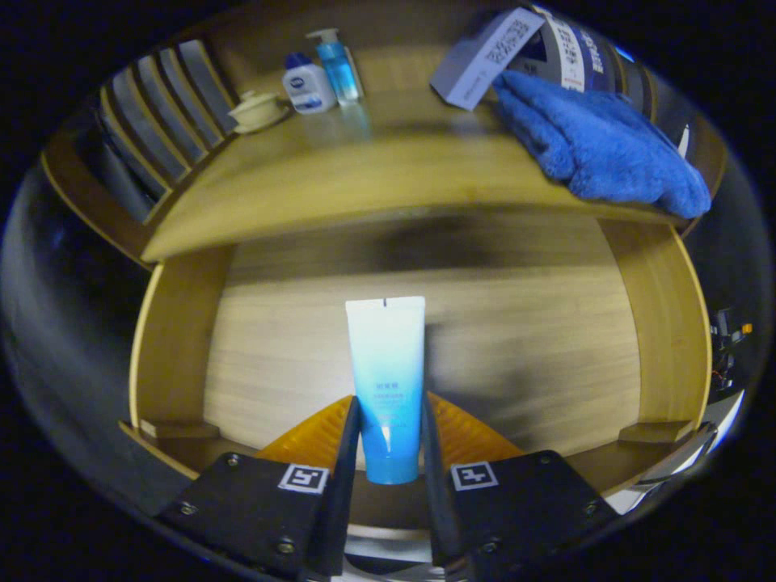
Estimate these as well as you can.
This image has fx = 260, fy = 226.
[INFO] the open drawer camera distance: 9 inches
[INFO] camera proximity the blue-white tube vs the countertop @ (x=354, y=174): the blue-white tube
[INFO] Distance (the blue-white tube @ (x=386, y=371), the countertop): 6 inches
